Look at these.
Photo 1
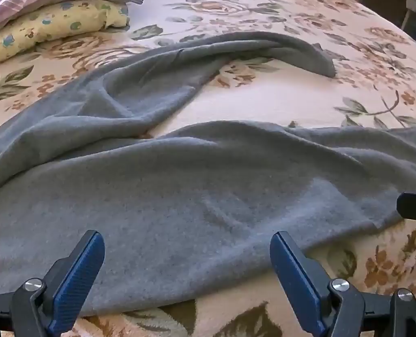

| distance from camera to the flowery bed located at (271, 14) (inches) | 22.0 |
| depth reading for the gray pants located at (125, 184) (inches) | 9.6 |
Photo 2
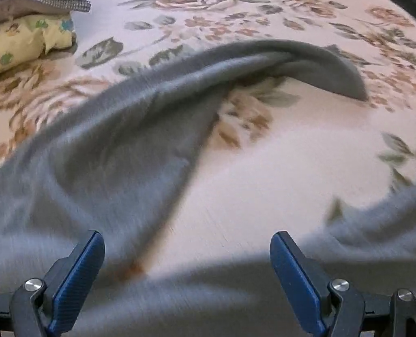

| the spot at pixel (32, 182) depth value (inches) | 8.3 |
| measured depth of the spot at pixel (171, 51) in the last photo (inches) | 12.8 |
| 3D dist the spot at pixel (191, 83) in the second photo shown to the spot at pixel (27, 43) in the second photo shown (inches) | 11.6 |
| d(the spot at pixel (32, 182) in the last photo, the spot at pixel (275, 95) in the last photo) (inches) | 11.5 |
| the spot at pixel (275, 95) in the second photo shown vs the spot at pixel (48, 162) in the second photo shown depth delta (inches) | 2.7 |
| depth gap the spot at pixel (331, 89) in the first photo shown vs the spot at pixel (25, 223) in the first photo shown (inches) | 6.3 |
